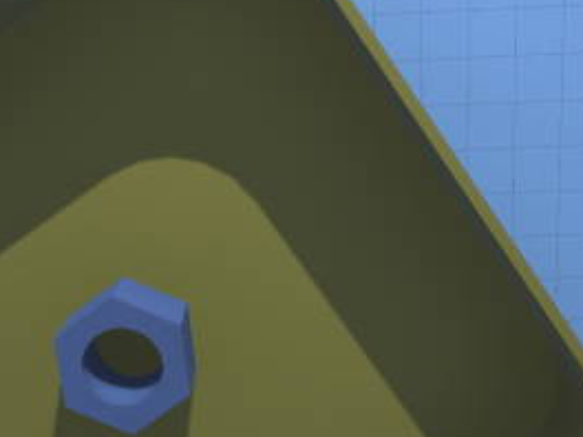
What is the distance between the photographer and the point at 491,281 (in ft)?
0.830

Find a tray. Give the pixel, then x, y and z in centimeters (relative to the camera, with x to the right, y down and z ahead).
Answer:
(58, 182), at (-7.4, -1.2, 24.1)

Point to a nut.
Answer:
[113, 387]

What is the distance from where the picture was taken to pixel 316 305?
0.253 m

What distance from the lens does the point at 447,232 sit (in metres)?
0.249

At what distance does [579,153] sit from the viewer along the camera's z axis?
24.8cm
